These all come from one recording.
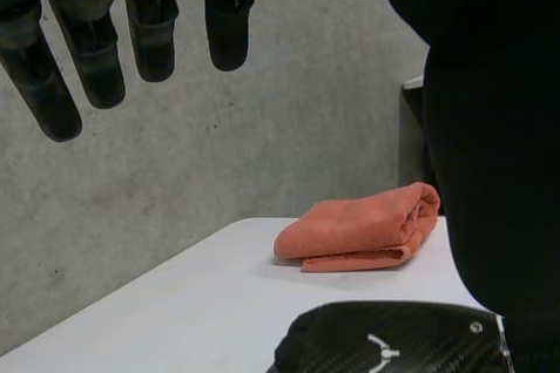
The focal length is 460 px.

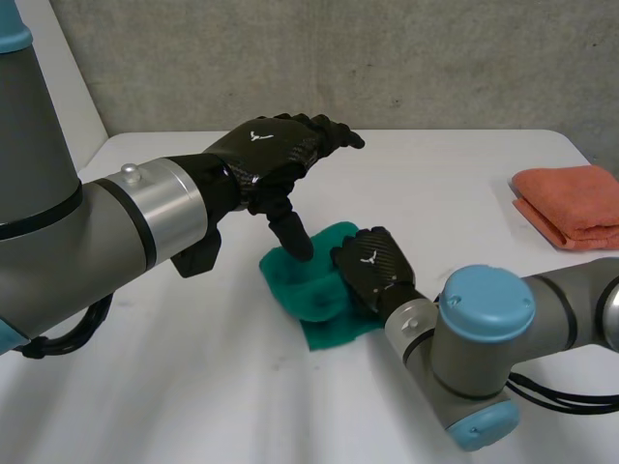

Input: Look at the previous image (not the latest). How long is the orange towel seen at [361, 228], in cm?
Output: 25.1 centimetres
